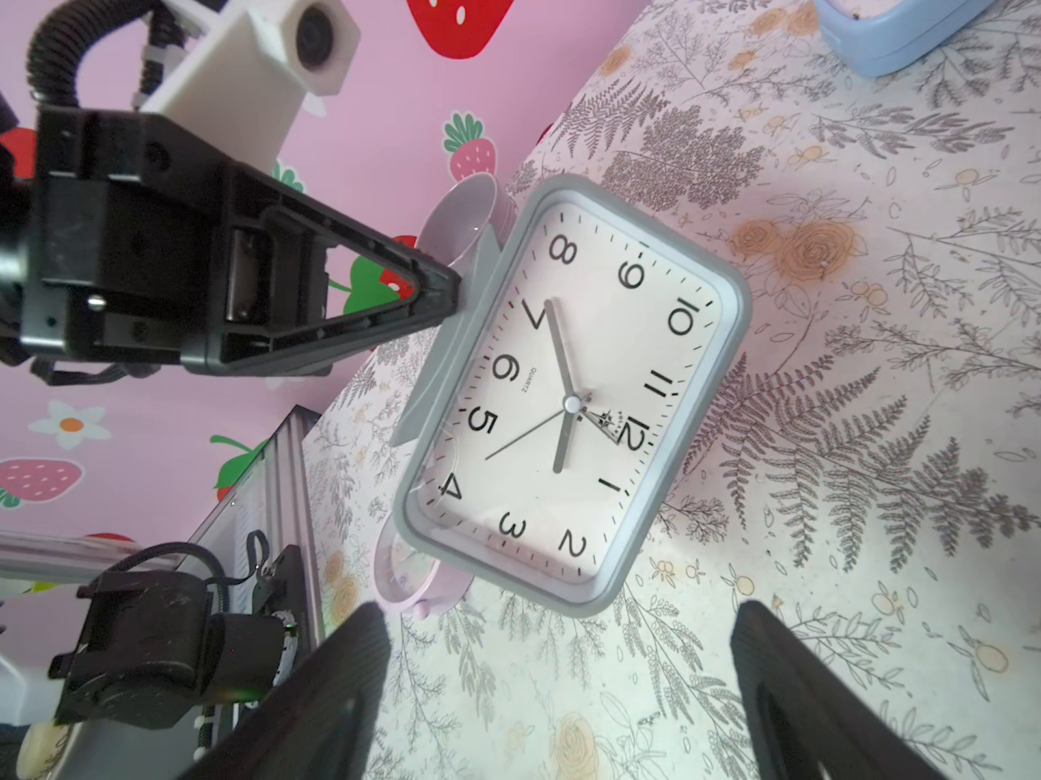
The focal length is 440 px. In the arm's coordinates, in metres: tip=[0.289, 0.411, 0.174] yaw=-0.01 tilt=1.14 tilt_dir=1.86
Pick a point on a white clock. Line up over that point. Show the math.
White clock: at (582, 353)
Where the gripper would land: (744, 669)
Gap right in the image ~ -0.007 m
Gap up in the image ~ 0.089 m
Image right, in the arm's axes = (cos(yaw), sin(yaw)) = (cos(-0.01), sin(-0.01)) = (1.000, -0.010)
Image up, in the arm's axes = (-sin(yaw), cos(yaw)) = (0.010, 1.000)
Move = gap right * image right + gap up * image up = -0.007 * (1.000, -0.010) + 0.089 * (0.010, 1.000) = (-0.006, 0.089) m
Target = tip + move = (0.289, 0.411) + (-0.006, 0.089) = (0.283, 0.500) m
Distance to move = sqrt((-0.006)**2 + 0.089**2) = 0.089 m
Already lined up (within 0.02 m)? 0.089 >= 0.02, so no
